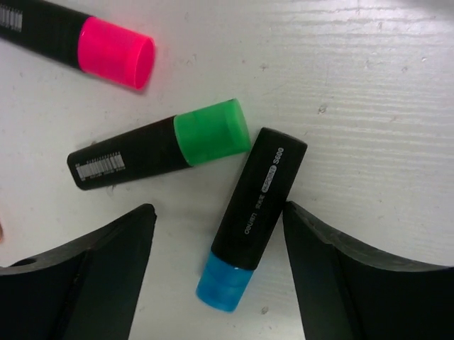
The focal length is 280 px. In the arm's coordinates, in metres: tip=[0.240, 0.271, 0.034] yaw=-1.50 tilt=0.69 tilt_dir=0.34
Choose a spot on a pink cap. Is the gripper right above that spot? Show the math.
Pink cap: pixel (115, 53)
Where the gripper would land: (223, 201)
Error right in the picture ≈ -0.044 m
Error up in the picture ≈ 0.078 m
Picture right, in the arm's axes = (cos(yaw), sin(yaw)) = (cos(-1.50), sin(-1.50)) = (0.071, -0.997)
Picture up, in the arm's axes = (-sin(yaw), cos(yaw)) = (0.997, 0.071)
Move = error right × picture right + error up × picture up = -0.044 × (0.071, -0.997) + 0.078 × (0.997, 0.071) = (0.075, 0.049) m
Goal = tip + move = (0.240, 0.271) + (0.075, 0.049) = (0.315, 0.320) m
Distance to move = √(0.075² + 0.049²) = 0.090 m
Lined up (within 0.02 m)? 0.090 ≥ 0.02, so no
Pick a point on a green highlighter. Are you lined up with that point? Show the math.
Green highlighter: pixel (208, 134)
Where the gripper would land: (223, 201)
Error right in the picture ≈ -0.001 m
Error up in the picture ≈ 0.040 m
Picture right, in the arm's axes = (cos(yaw), sin(yaw)) = (cos(-1.50), sin(-1.50)) = (0.071, -0.997)
Picture up, in the arm's axes = (-sin(yaw), cos(yaw)) = (0.997, 0.071)
Move = error right × picture right + error up × picture up = -0.001 × (0.071, -0.997) + 0.040 × (0.997, 0.071) = (0.040, 0.004) m
Goal = tip + move = (0.240, 0.271) + (0.040, 0.004) = (0.280, 0.275) m
Distance to move = √(0.040² + 0.004²) = 0.040 m
Lined up (within 0.02 m)? 0.040 ≥ 0.02, so no
